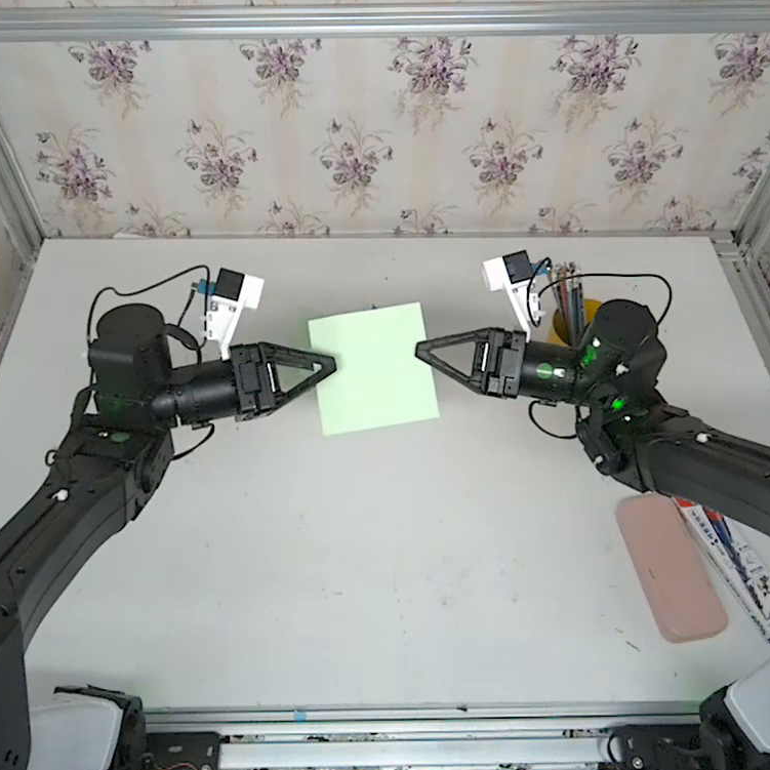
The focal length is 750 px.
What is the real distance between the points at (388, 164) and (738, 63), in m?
0.520
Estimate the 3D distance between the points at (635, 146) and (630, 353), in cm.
62.0
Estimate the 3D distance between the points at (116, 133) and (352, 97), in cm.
35.8
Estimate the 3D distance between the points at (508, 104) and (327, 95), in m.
0.266
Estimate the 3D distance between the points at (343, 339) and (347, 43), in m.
0.475
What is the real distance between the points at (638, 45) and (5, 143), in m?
0.924
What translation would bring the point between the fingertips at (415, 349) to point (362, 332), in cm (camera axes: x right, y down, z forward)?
-5.4, -1.6, 1.1
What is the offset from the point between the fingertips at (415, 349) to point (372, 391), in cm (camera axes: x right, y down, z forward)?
-4.4, 4.2, -0.1
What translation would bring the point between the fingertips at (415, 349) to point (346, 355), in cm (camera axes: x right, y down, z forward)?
-7.1, 0.6, 0.0
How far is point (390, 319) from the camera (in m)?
0.766
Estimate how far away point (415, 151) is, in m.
1.159
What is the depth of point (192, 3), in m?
0.980
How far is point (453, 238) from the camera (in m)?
1.267
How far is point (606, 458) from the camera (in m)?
0.681
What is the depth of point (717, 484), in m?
0.582
